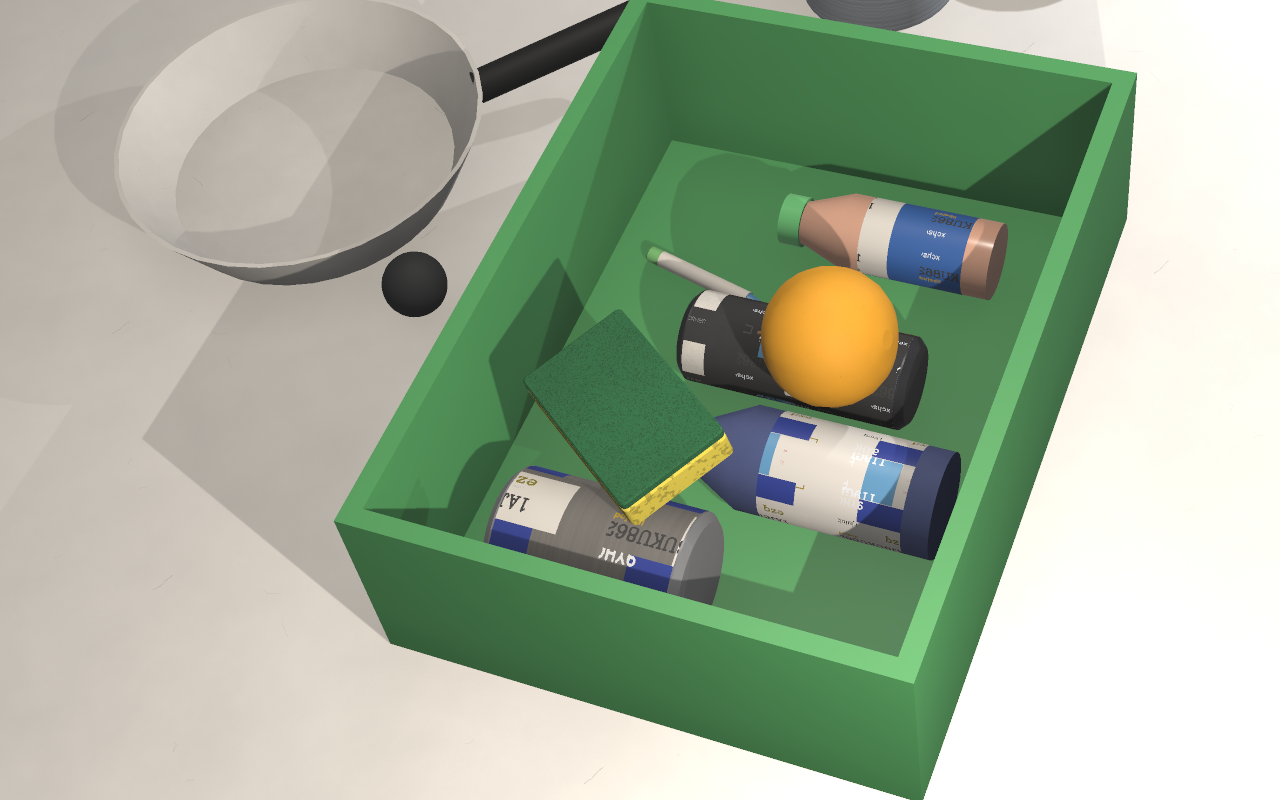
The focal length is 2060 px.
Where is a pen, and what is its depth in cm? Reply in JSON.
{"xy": [695, 273], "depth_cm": 122.8}
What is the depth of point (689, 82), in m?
1.261
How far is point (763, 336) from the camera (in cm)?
107.8
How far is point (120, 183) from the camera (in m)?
1.297
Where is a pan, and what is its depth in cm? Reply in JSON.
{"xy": [315, 134], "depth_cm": 135.9}
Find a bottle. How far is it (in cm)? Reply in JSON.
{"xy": [899, 241], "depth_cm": 118.0}
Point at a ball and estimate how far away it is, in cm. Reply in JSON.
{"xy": [414, 284], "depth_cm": 122.5}
